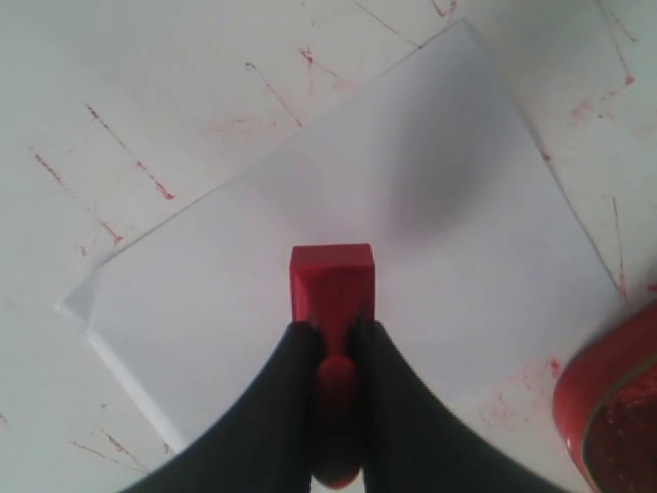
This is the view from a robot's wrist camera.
[request] Estimate depth: the white paper at [339, 205].
[reply] I'd say 0.165 metres.
[request] Can you tell how far the spot at pixel [584, 40] is from the camera?
[reply] Approximately 0.162 metres.
[request] What's the camera's distance to the spot at pixel [395, 381]?
[reply] Approximately 0.088 metres.
[request] Quick one: depth of the spot at pixel [104, 439]?
[reply] Its depth is about 0.177 metres.
[request] At what distance from the camera does the spot at pixel [242, 357] appear?
[reply] The spot at pixel [242, 357] sits about 0.173 metres away.
